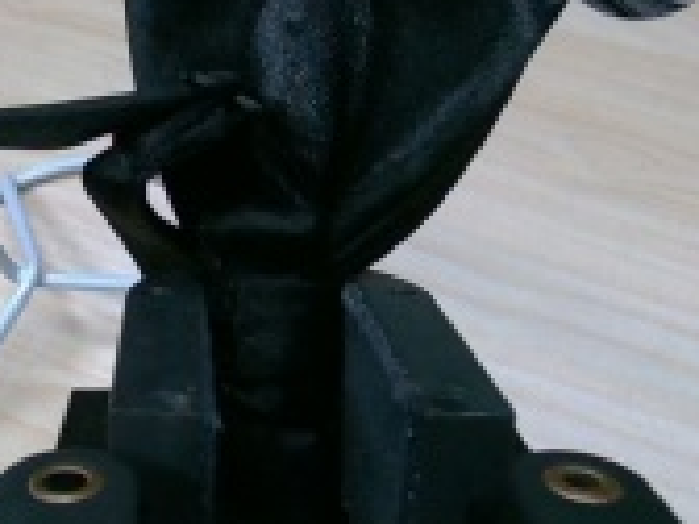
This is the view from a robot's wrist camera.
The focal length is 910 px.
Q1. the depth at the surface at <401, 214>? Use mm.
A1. 98 millimeters

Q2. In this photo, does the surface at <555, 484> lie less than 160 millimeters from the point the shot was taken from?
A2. yes

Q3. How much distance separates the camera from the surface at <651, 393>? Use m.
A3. 0.285 meters

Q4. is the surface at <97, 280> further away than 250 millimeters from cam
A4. yes

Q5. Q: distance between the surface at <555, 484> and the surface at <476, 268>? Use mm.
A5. 237 millimeters

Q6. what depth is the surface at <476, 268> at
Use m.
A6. 0.311 meters

